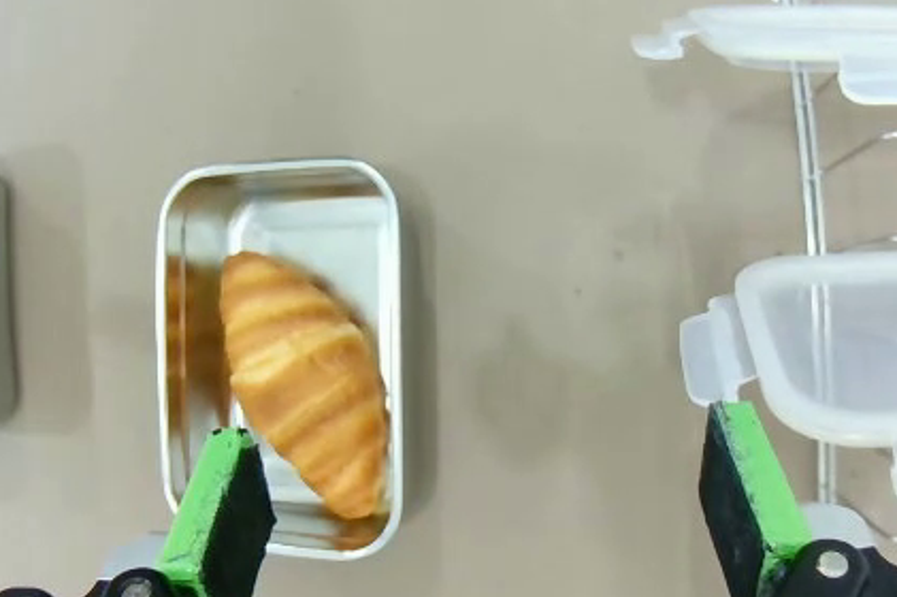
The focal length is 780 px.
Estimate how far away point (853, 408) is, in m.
0.204
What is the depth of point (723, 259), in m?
0.359
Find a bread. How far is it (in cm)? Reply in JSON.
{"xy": [303, 361], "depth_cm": 35.7}
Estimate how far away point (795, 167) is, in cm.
35.2
